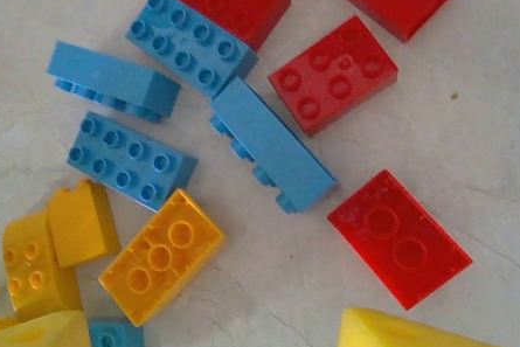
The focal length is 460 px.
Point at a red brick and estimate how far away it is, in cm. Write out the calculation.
Location: (399, 237)
Edge pixels: (357, 191), (440, 286)
Size in the image = sqrt((440 - 357)^2 + (286 - 191)^2) = 126 px
Real size: about 4.7 cm
Distance from the camera = focal length * real size / size in the image = 460 * 4.7 / 126 = 17.2 cm
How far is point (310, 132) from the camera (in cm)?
21.2
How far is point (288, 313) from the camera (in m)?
0.22
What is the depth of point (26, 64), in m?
0.29
